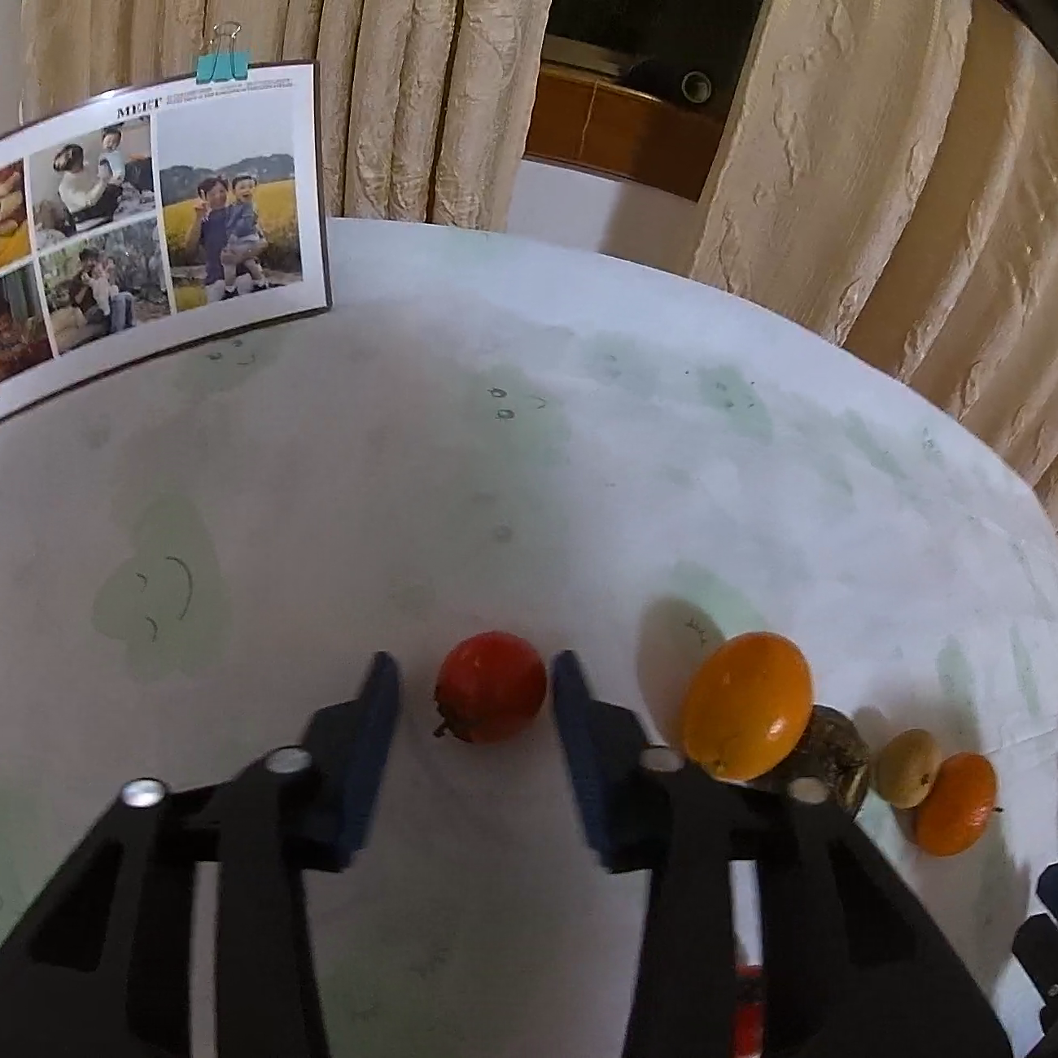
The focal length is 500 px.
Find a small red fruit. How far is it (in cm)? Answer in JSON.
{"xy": [491, 684], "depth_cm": 11.0}
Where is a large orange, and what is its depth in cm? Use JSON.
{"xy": [749, 703], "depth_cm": 10.6}
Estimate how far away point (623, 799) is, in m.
0.071
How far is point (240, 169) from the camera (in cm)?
17.0
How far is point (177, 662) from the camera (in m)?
0.118
